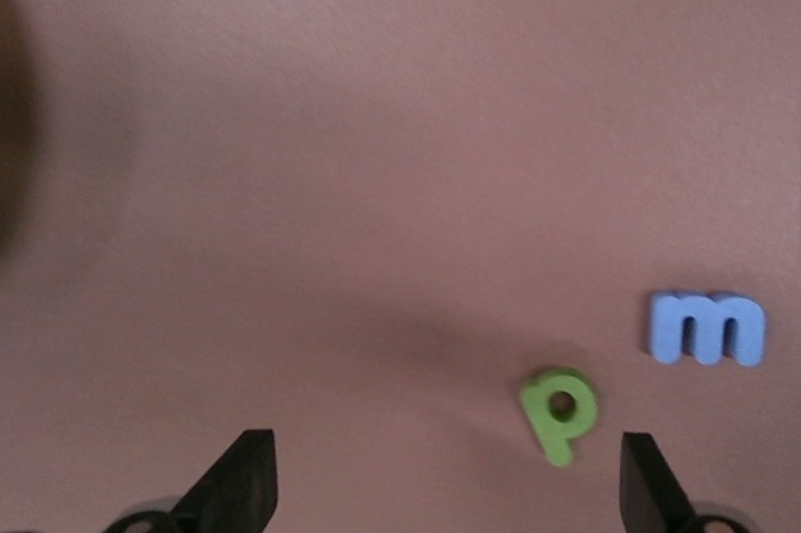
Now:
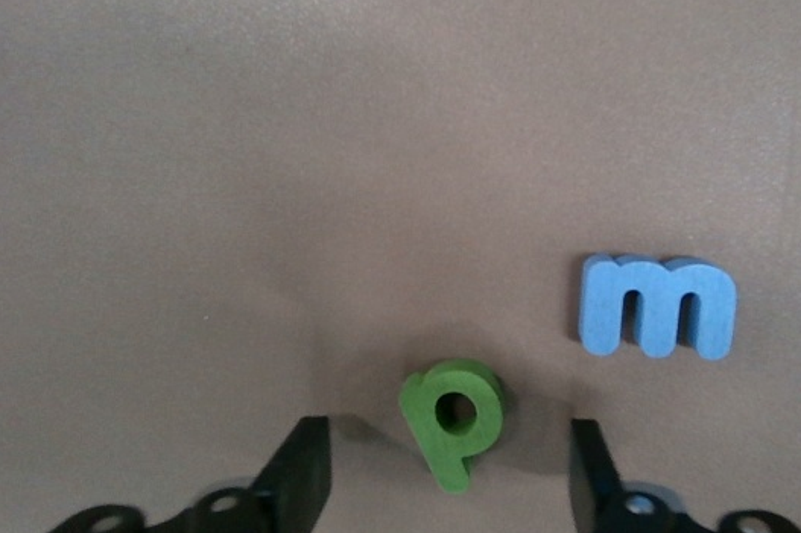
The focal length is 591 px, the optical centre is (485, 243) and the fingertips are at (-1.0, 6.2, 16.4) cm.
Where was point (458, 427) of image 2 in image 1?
[563, 416]
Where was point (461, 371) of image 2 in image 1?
[565, 376]
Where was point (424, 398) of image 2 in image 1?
[539, 395]
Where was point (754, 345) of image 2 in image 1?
[779, 355]
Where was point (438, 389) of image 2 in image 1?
[549, 389]
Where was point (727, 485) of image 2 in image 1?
[763, 461]
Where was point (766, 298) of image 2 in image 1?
[788, 321]
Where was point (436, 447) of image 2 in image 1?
[548, 431]
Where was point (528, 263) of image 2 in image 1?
[611, 298]
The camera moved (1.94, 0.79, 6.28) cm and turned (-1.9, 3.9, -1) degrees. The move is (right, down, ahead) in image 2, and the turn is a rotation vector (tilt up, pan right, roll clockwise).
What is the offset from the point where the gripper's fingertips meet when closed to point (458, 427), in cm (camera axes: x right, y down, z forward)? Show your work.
Same point in image 1: (563, 416)
Lens distortion: small
With the camera's turn undone = (563, 416) rotated by (1.9, -3.9, 1) degrees = (519, 395)
Parallax in x = 519 - 458 = 61 px
Pixels from centre = 519 - 485 = 34 px
Depth = (focal length × move right - pixels from centre × move ahead) / parallax = (591 × 1.94 - 34 × 6.28) / 61 = (1146.54 - 213.52) / 61 = 933.02 / 61 = 15.3 cm
Right of the camera = (x - centre x) × depth / focal length = (458 - 485) × 15.3 / 591 = -0.7 cm
Down from the camera = (y - centre y) × depth / focal length = (427 - 243) × 15.3 / 591 = 4.8 cm
Offset = (right, down, depth) - fingertips = (-0.7, 4.8, 15.3) - (-1.0, 6.2, 16.4) = (0.3, -1.4, -1.1) cm
Between the fingers? maybe
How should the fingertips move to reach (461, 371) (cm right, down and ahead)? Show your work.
Same point in image 1: (565, 376)
Lens distortion: small
With the camera's turn undone = (565, 376) rotated by (1.9, -3.9, 1) degrees = (522, 356)
Parallax in x = 522 - 461 = 61 px
Pixels from centre = 522 - 485 = 37 px
Depth = (focal length × move right - pixels from centre × move ahead) / parallax = (591 × 1.94 - 37 × 6.28) / 61 = (1146.54 - 232.36) / 61 = 914.18 / 61 = 15.0 cm
Right of the camera = (x - centre x) × depth / focal length = (461 - 485) × 15.0 / 591 = -0.6 cm
Down from the camera = (y - centre y) × depth / focal length = (371 - 243) × 15.0 / 591 = 3.2 cm
Offset = (right, down, depth) - fingertips = (-0.6, 3.2, 15.0) - (-1.0, 6.2, 16.4) = (0.4, -3.0, -1.4) cm
Between the fingers? no
